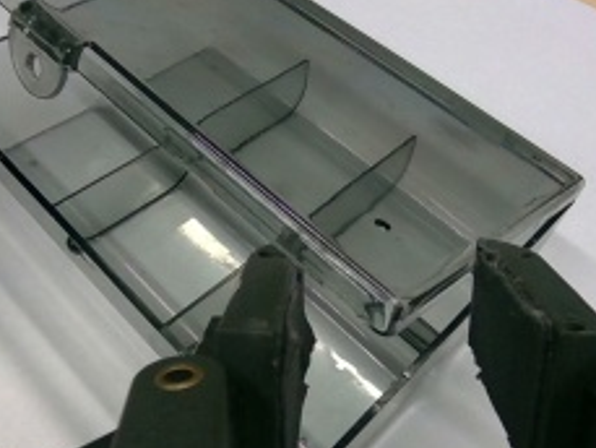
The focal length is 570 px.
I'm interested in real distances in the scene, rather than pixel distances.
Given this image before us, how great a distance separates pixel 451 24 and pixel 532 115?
0.075m

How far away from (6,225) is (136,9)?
0.100 metres

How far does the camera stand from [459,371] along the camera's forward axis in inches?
7.31

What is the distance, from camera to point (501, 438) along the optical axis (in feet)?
0.565

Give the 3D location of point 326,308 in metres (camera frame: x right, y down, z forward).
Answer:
(0.010, 0.030, 0.197)

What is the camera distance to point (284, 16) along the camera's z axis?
0.771ft

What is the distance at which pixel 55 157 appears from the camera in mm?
236

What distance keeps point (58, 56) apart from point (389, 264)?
12.6 centimetres

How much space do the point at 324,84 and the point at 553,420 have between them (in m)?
0.192

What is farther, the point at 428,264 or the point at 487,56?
the point at 487,56

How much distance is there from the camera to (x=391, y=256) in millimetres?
212

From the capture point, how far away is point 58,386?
0.587 ft

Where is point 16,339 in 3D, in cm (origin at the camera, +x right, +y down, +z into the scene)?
(-9.0, 3.8, 18.8)

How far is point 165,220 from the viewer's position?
0.219 metres

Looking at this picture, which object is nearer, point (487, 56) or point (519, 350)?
point (519, 350)

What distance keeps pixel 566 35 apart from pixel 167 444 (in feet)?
1.059

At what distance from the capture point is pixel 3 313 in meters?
0.194

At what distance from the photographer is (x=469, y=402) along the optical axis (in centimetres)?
17.9

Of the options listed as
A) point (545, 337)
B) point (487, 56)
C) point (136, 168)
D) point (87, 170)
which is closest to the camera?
point (545, 337)

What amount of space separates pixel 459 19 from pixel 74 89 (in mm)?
201

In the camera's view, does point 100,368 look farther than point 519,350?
Yes

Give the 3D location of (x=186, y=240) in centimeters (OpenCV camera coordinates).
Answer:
(-4.1, 0.7, 21.4)

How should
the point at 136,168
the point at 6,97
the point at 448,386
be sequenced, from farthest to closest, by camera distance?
the point at 6,97 > the point at 136,168 > the point at 448,386
